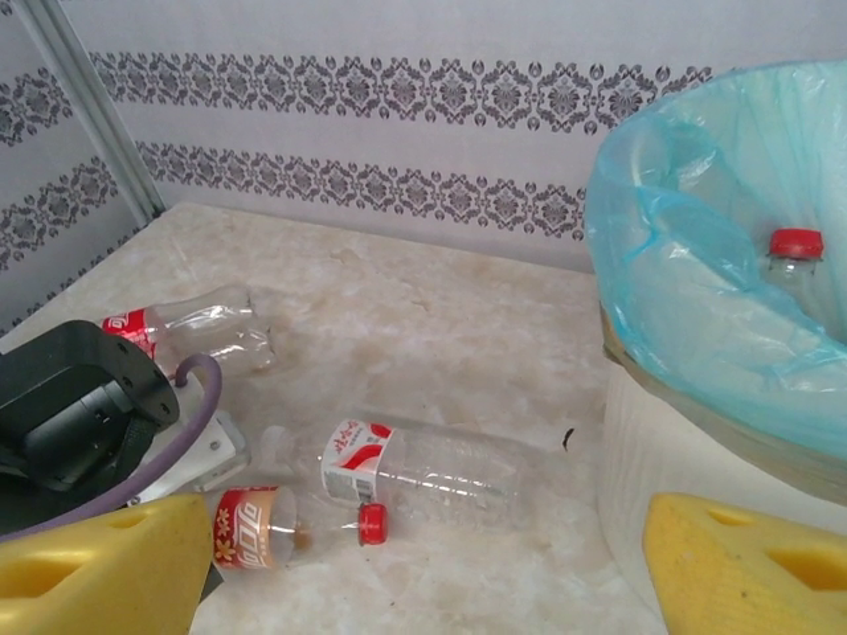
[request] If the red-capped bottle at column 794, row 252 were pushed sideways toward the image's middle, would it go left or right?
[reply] left
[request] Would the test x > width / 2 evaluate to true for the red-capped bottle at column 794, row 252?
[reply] yes
